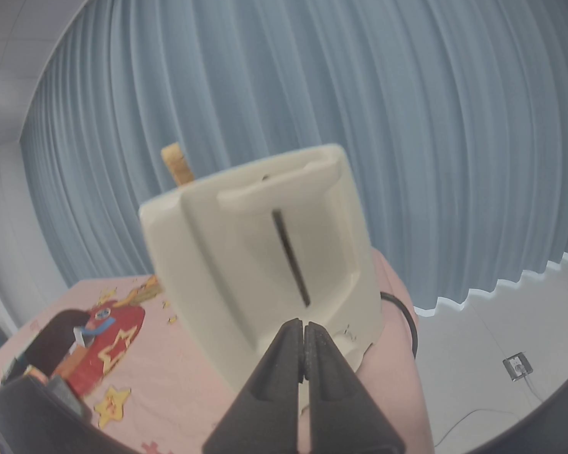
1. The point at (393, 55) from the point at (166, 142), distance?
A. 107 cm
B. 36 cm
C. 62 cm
A.
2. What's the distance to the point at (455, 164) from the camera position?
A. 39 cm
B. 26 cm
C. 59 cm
C.
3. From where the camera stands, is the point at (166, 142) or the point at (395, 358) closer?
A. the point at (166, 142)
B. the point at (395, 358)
B.
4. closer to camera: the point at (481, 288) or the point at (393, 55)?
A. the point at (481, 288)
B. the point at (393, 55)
B.
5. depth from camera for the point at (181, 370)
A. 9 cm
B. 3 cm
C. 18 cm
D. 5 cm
C.
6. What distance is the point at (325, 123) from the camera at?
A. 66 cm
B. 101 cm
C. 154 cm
A.
